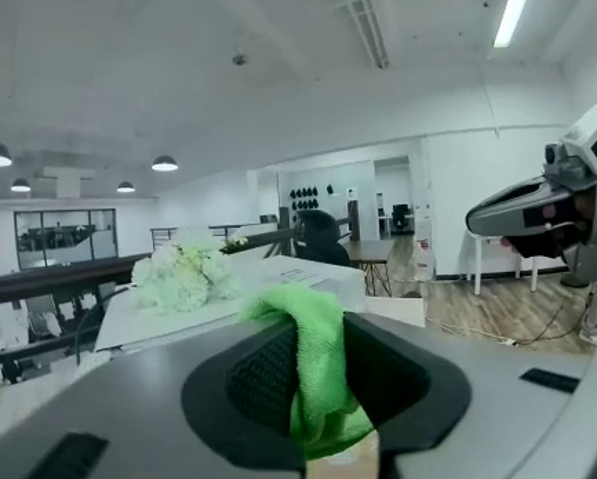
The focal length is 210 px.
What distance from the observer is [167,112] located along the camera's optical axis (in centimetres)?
375.0

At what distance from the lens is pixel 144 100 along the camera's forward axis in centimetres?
316.5

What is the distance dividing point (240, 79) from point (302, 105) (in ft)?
4.122

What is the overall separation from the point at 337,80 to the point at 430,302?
375.4cm

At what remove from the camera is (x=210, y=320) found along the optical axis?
260 mm

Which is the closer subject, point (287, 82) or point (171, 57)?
point (171, 57)

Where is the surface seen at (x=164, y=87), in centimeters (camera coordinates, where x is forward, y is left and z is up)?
(297.0, 260.1, 272.3)

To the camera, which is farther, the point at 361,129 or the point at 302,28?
the point at 361,129

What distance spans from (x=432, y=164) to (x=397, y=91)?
1.310 m

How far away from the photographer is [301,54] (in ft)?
8.213

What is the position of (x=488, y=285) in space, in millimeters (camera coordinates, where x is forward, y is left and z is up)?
(2232, -2597, -729)

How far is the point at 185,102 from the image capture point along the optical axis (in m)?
3.548

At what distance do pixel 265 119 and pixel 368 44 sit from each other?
7.795ft

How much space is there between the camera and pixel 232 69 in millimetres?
2799

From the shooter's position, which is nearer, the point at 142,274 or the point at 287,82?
the point at 142,274

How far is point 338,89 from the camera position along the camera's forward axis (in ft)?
9.760

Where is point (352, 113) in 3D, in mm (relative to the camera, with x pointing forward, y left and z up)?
(2972, -867, 2066)

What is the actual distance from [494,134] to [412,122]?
4.173 feet

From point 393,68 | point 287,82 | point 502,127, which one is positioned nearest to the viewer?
point 502,127

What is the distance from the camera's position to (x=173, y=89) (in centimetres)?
304.9

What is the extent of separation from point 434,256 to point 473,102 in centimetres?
247.6

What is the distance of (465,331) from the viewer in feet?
4.949

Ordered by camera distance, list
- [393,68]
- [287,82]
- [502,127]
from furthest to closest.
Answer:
[287,82] > [393,68] > [502,127]
